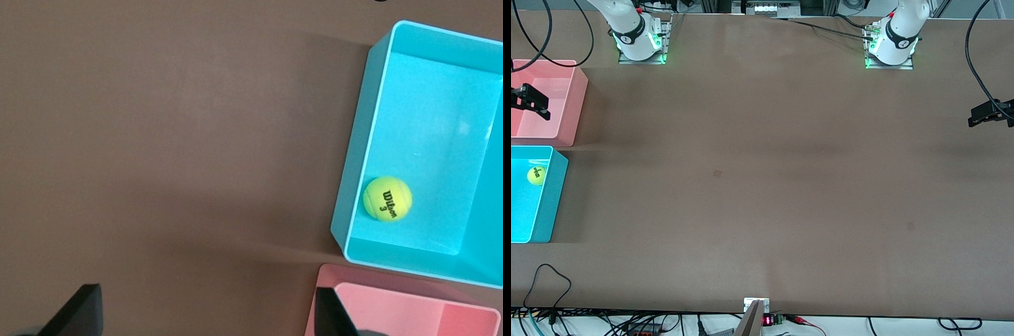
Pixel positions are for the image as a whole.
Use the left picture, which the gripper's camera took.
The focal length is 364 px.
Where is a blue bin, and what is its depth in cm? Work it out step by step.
Position in the image: (354, 191)
Endpoints: (418, 275), (471, 36)
Apparent span = √((471 − 418)² + (275 − 36)²) = 245 px
Real span ≈ 32.0 cm
Distance = focal length × real span ÷ apparent span = 364 × 32.0 ÷ 245 = 47.5 cm
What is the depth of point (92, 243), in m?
0.570
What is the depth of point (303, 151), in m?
0.566
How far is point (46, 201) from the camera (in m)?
0.562
